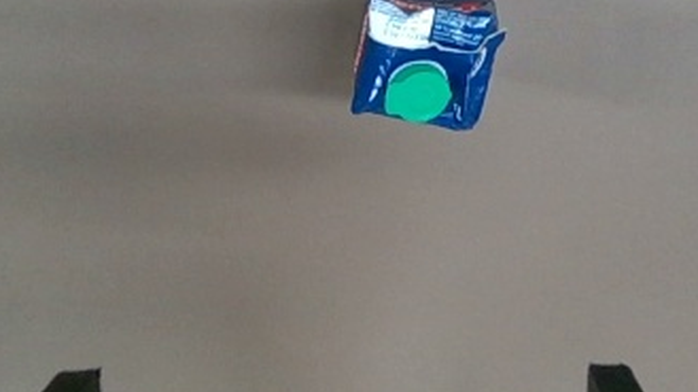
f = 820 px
Horizontally, the upright milk located at x=426, y=48 is offset from the gripper to the right.
From the look of it, the upright milk located at x=426, y=48 is 419 mm from the camera.
